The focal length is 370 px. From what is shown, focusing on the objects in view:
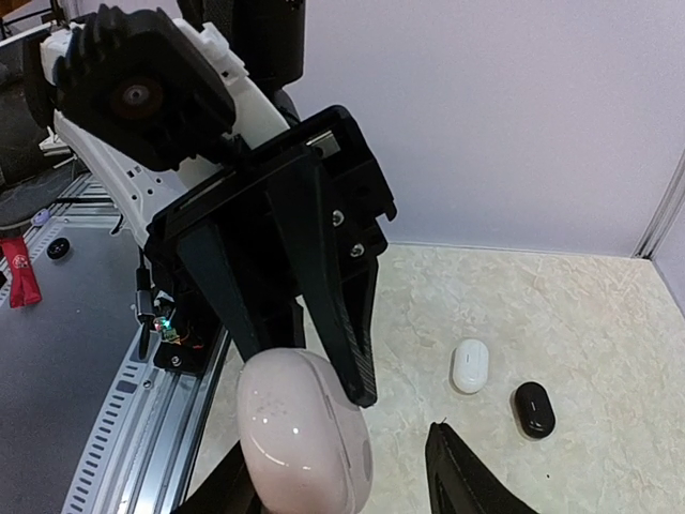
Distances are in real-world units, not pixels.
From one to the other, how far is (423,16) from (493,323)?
402 mm

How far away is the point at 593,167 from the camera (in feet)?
1.588

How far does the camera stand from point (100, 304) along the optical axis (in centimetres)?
45.8

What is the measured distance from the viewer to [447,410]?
0.354 meters

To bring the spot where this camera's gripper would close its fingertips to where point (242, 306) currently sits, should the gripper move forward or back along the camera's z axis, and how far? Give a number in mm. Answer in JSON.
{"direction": "forward", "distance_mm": 18}

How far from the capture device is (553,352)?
0.399 metres

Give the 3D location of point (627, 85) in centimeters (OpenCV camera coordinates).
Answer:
(41.7, -25.0, 38.3)

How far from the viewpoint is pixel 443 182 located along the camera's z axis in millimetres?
540

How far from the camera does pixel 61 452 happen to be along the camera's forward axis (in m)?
0.288

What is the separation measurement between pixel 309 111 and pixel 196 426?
1.395 ft

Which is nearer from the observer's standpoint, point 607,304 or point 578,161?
point 607,304

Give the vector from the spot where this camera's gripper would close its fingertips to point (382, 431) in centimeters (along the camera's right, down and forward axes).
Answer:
(3.8, 12.5, 24.7)

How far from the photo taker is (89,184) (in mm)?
736

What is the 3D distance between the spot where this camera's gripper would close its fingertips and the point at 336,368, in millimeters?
22

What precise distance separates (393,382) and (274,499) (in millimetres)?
335

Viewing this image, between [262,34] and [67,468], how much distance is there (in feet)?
1.488

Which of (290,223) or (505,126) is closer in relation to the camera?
(290,223)

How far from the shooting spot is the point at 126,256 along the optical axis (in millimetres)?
538

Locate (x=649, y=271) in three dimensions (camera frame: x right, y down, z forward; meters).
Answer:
(0.552, 0.029, 0.501)

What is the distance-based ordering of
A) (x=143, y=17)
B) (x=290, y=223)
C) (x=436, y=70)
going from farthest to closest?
(x=436, y=70) → (x=290, y=223) → (x=143, y=17)

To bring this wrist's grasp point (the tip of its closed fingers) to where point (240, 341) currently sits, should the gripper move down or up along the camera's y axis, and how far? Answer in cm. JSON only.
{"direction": "up", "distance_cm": 2.6}

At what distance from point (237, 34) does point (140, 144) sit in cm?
9.8

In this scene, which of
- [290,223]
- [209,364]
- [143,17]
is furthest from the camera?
[209,364]

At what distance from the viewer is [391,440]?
33.2 centimetres

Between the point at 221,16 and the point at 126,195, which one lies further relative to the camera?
the point at 126,195

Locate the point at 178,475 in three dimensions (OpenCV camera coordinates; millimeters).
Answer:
(-166, 221, 294)

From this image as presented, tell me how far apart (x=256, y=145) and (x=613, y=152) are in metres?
0.577
